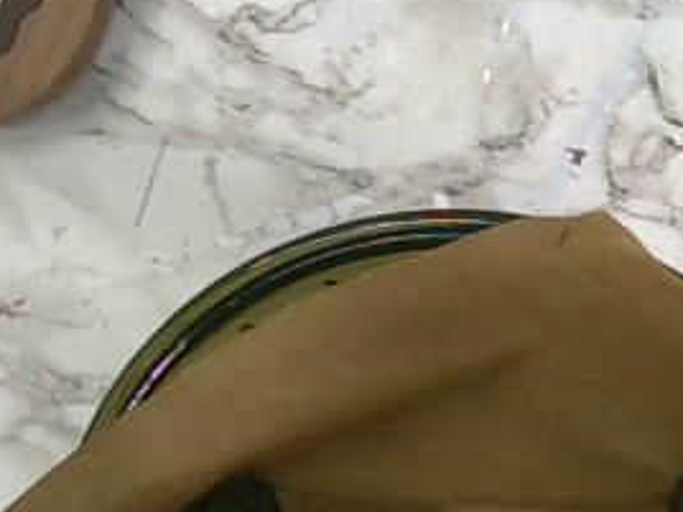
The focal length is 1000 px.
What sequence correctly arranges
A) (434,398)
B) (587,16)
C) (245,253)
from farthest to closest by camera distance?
(245,253) → (587,16) → (434,398)

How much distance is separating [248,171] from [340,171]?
0.031 meters

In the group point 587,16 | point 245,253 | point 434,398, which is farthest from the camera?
point 245,253

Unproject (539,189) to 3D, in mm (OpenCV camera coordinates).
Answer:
(64, -21, 324)

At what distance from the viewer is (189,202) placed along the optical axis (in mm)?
348

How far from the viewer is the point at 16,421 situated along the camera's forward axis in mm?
364

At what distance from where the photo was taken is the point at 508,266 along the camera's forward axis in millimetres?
126

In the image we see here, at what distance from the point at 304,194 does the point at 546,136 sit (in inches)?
3.21

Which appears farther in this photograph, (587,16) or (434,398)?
(587,16)

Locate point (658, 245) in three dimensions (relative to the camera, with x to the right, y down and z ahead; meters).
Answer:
(0.103, -0.004, 0.316)

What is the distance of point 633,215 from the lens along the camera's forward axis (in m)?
0.318

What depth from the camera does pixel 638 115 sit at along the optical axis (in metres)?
0.316

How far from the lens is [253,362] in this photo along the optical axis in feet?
0.434

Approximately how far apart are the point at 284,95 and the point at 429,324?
0.220m

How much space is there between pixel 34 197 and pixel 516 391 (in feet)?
0.848

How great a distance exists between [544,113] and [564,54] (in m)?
0.019

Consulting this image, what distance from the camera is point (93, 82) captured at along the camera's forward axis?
0.353 metres

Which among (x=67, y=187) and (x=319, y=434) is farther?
(x=67, y=187)

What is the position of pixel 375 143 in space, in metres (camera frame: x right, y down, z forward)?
(0.012, -0.036, 0.334)

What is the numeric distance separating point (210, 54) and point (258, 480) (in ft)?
0.737

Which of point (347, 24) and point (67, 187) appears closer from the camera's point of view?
point (347, 24)

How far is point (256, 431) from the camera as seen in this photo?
5.33 inches

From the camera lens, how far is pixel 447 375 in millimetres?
134
